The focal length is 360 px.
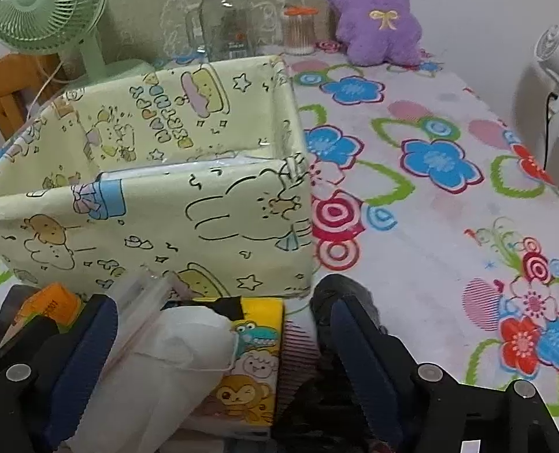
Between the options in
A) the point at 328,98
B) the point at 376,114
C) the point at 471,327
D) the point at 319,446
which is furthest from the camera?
the point at 328,98

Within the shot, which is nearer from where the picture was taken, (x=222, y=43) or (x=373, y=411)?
(x=373, y=411)

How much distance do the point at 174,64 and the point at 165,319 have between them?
553mm

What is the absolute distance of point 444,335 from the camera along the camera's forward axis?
0.614 feet

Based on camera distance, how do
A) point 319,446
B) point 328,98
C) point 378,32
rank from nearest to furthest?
1. point 319,446
2. point 328,98
3. point 378,32

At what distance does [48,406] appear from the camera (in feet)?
0.190

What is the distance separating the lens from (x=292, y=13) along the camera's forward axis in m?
0.464

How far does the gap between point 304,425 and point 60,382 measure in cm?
10.9

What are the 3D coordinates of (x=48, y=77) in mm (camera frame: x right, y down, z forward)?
(-462, -306, 565)

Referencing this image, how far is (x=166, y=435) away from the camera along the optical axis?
11.6 cm

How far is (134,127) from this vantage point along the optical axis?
27.5 centimetres

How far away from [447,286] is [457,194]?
97 millimetres

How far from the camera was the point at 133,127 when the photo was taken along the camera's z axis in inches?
10.87

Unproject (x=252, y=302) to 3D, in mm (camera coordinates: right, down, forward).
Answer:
(-14, 41, 188)

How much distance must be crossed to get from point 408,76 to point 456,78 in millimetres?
80

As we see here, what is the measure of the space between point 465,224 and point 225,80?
0.711 feet

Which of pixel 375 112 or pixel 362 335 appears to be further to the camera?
pixel 375 112

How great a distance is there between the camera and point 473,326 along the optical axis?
7.40 inches

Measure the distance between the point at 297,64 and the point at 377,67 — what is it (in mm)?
122

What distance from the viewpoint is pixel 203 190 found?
0.148 metres

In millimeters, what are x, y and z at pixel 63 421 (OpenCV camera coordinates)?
(-47, 46, 61)

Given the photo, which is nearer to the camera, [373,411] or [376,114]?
[373,411]

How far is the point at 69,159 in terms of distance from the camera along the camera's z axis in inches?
10.12
